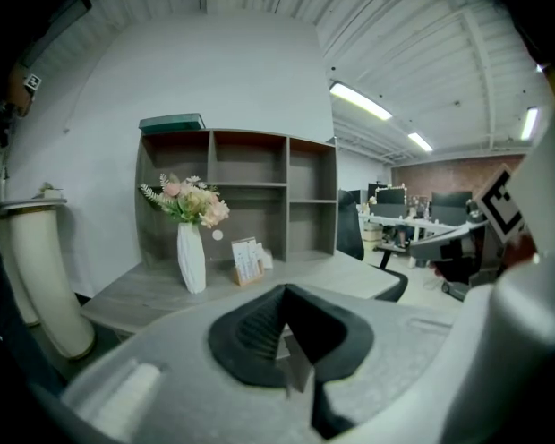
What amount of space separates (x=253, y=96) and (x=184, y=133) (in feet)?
1.384

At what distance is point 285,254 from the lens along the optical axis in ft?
1.915

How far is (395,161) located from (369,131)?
2358mm

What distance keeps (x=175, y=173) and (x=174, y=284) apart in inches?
18.86

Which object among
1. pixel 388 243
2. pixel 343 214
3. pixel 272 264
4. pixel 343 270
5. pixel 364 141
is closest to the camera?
pixel 343 270

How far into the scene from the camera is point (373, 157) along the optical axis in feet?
11.653

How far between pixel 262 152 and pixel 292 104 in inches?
14.04

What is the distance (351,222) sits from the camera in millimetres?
1139

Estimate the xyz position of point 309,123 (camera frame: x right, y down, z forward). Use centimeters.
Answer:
(17.8, -55.4, 65.1)

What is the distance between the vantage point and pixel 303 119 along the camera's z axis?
640mm

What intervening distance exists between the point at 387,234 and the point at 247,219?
11.226 feet

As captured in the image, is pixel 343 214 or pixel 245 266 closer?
pixel 245 266

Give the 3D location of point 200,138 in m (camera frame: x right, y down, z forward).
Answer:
(-0.327, -0.354, 0.475)

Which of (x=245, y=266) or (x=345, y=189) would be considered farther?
(x=345, y=189)

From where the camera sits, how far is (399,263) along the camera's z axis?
179.3cm

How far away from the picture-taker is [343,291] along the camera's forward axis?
1.182ft

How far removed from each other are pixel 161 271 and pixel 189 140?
0.560 m

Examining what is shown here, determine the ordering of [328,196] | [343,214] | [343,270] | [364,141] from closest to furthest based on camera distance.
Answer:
[343,270] < [328,196] < [343,214] < [364,141]

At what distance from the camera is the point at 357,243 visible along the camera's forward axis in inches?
43.57

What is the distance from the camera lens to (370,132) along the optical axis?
2.471 meters

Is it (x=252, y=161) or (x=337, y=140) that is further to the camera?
(x=337, y=140)

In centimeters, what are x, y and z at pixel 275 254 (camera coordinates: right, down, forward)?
(-1.1, 16.6, 67.4)

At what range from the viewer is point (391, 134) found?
238.0 cm
